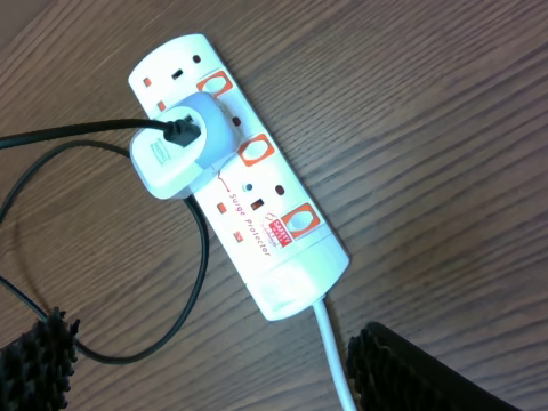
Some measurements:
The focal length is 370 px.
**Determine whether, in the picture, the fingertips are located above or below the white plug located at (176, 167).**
Below.

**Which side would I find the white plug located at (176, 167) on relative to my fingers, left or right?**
left

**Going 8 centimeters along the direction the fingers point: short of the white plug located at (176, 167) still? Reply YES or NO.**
YES.

